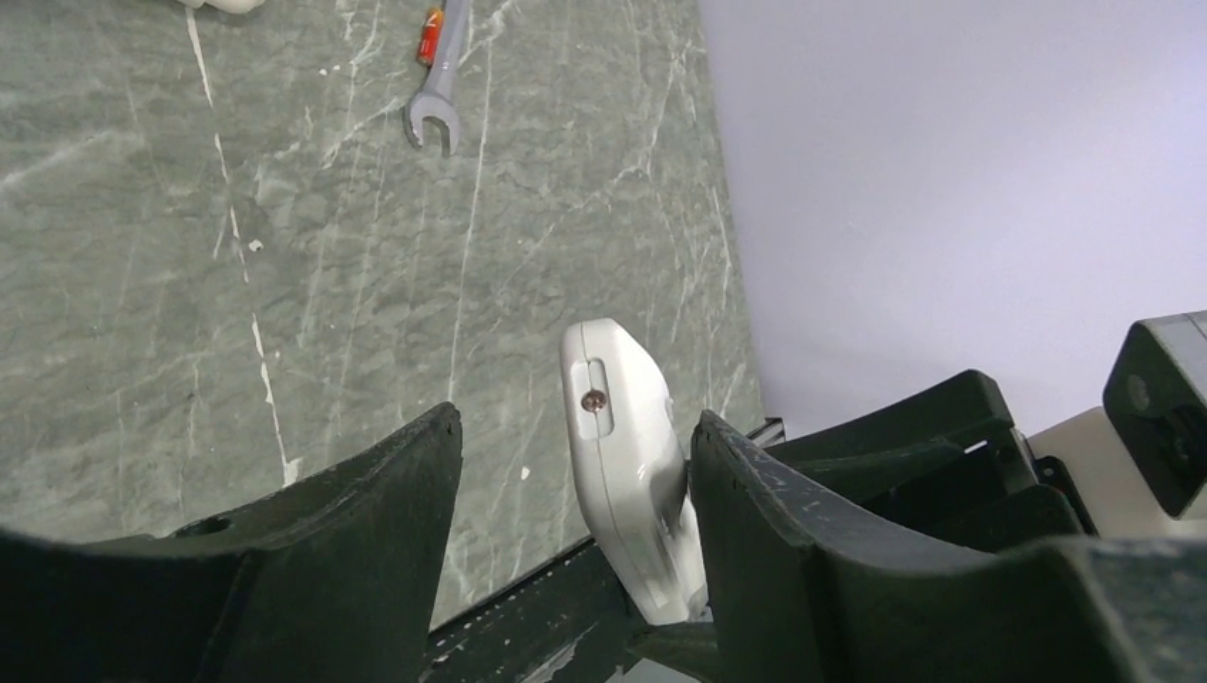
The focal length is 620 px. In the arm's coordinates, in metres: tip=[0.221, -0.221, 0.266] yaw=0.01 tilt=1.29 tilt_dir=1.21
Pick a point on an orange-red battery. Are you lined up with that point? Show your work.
Orange-red battery: pixel (429, 39)
Spot straight below the gripper: (189, 447)
Error right in the image ≈ 0.103 m
Error up in the image ≈ 0.294 m
Image right, in the arm's axes = (cos(yaw), sin(yaw)) = (cos(0.01), sin(0.01)) = (1.000, 0.010)
Image up, in the arm's axes = (-sin(yaw), cos(yaw)) = (-0.010, 1.000)
Move = error right * image right + error up * image up = 0.103 * (1.000, 0.010) + 0.294 * (-0.010, 1.000) = (0.100, 0.295) m
New position = tip + move = (0.221, -0.221) + (0.100, 0.295) = (0.321, 0.074) m
Distance to move = sqrt(0.100^2 + 0.295^2) = 0.311 m
Lined up (within 0.02 m)? 0.311 >= 0.02, so no
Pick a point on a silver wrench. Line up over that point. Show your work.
Silver wrench: pixel (429, 106)
Spot straight below the gripper: (189, 447)
Error right in the image ≈ 0.107 m
Error up in the image ≈ 0.241 m
Image right, in the arm's axes = (cos(yaw), sin(yaw)) = (cos(0.01), sin(0.01)) = (1.000, 0.010)
Image up, in the arm's axes = (-sin(yaw), cos(yaw)) = (-0.010, 1.000)
Move = error right * image right + error up * image up = 0.107 * (1.000, 0.010) + 0.241 * (-0.010, 1.000) = (0.105, 0.242) m
New position = tip + move = (0.221, -0.221) + (0.105, 0.242) = (0.326, 0.021) m
Distance to move = sqrt(0.105^2 + 0.242^2) = 0.264 m
Lined up to begin with (within 0.02 m)? 0.264 >= 0.02, so no
